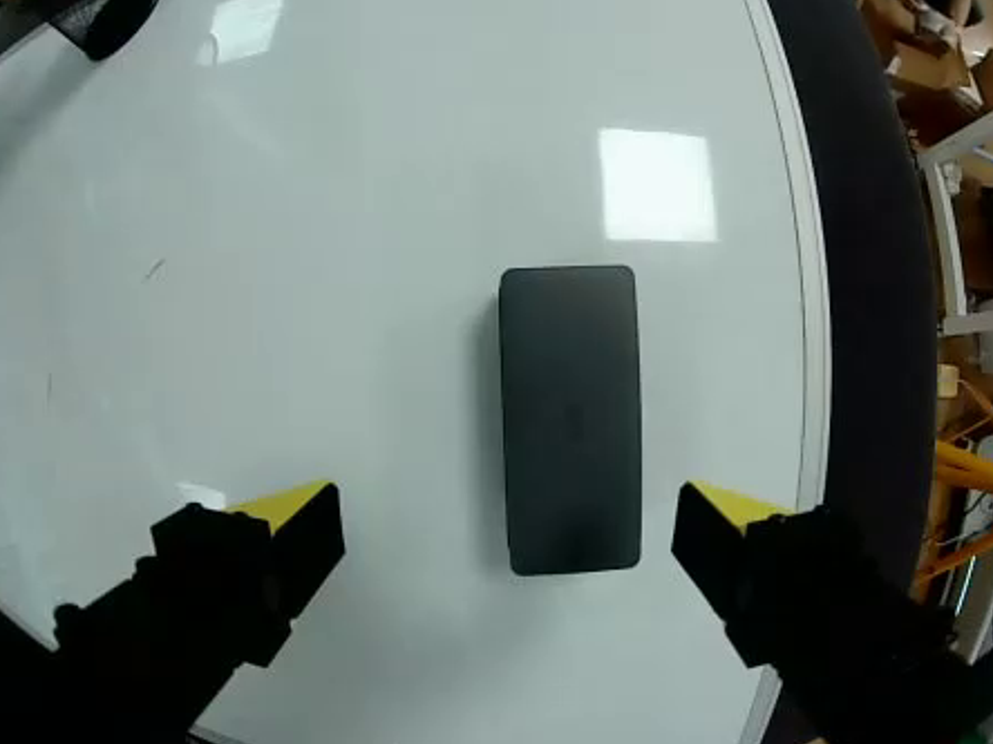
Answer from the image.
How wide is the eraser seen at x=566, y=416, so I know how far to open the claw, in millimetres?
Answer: 47 millimetres.
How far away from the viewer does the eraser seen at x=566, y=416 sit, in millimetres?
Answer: 153 millimetres.
